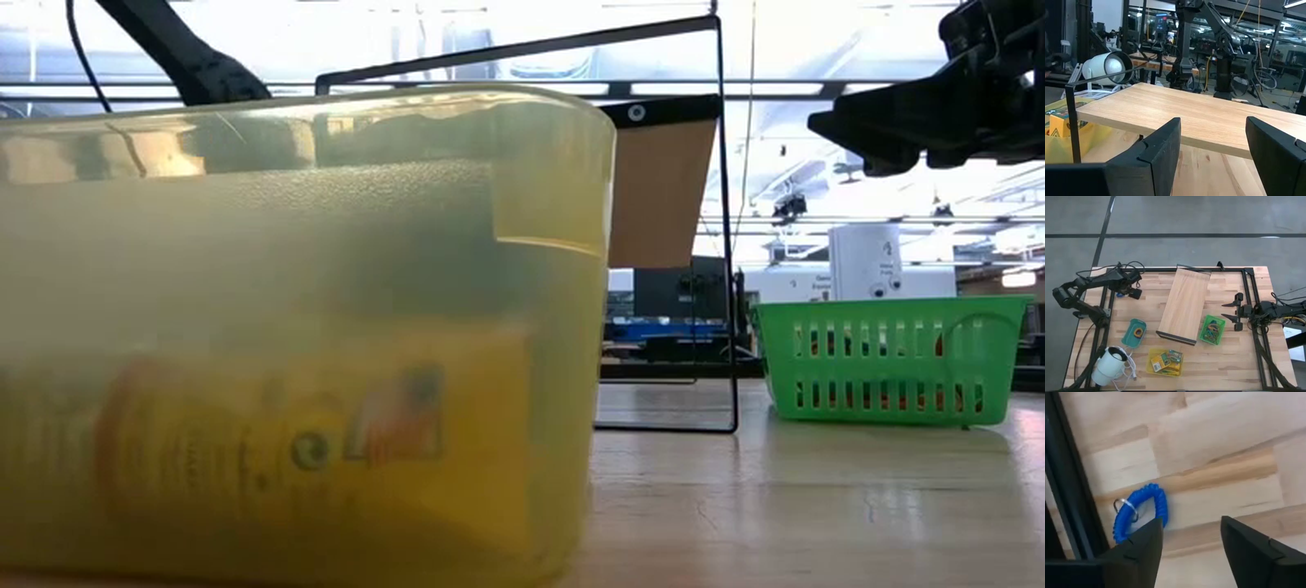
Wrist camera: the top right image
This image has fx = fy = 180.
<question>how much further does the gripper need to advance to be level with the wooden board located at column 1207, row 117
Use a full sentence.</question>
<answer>In the pointing direction, the distance still to close between the jaws and the wooden board located at column 1207, row 117 is 160 millimeters.</answer>
